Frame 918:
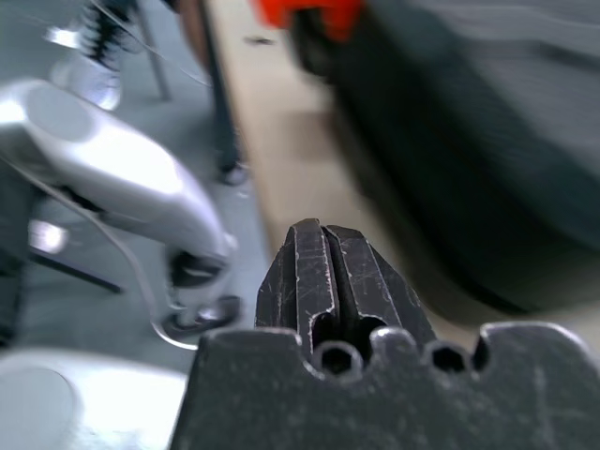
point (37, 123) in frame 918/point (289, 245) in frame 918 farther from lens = point (37, 123) in frame 918
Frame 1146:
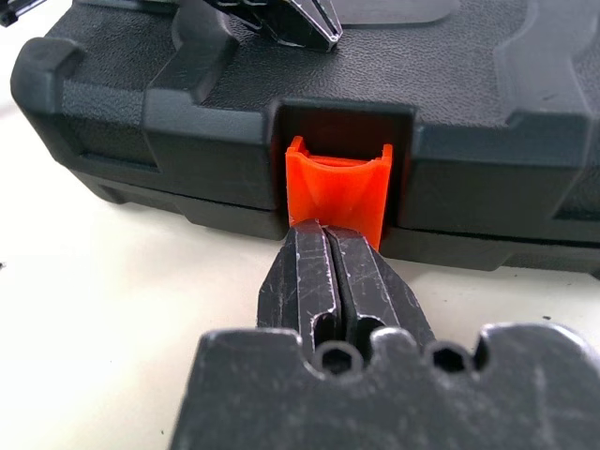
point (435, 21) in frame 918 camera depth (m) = 0.10
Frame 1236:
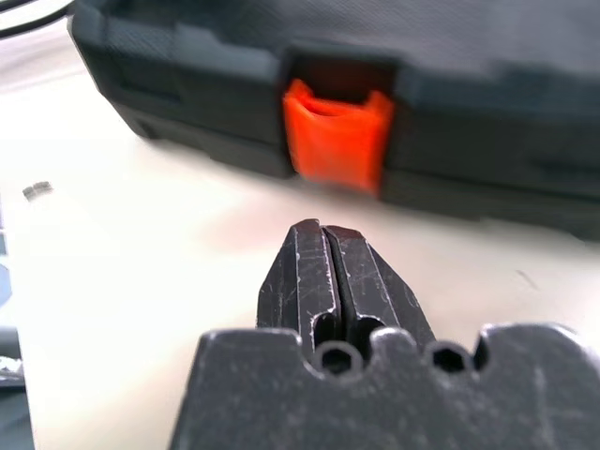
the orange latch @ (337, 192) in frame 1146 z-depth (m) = 0.10
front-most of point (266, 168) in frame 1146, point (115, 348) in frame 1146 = point (266, 168) in frame 1146
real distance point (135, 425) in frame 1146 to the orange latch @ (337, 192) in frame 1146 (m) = 0.10
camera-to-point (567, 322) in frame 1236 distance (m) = 0.12
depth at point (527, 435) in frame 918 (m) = 0.04
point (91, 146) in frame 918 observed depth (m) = 0.33
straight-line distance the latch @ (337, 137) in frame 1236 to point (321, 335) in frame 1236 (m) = 0.07
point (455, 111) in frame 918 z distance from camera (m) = 0.09
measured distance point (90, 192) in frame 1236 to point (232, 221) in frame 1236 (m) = 0.07
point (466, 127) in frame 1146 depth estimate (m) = 0.09
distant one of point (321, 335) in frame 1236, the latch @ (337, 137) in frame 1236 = latch @ (337, 137) in frame 1236
